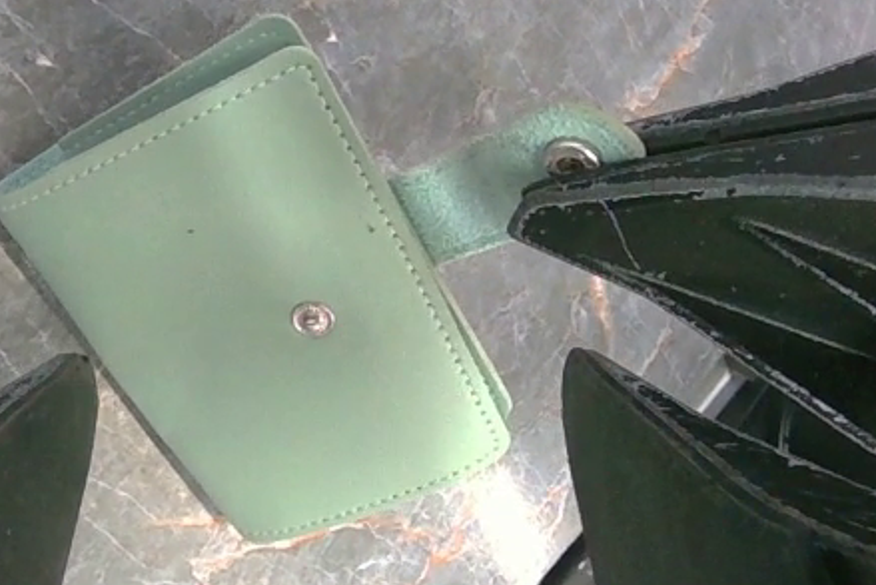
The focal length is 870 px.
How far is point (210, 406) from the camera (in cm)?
19.5
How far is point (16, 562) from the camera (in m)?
0.11
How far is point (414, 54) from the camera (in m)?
0.25
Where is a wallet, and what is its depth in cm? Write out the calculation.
Position in the image: (220, 238)
Opposite edges: (221, 41), (503, 450)
Apparent span = √((503 - 221)² + (450 - 41)²) = 497 px
True span ≈ 10.6 cm
Depth = focal length × true span / apparent span = 870 × 10.6 / 497 = 18.6 cm
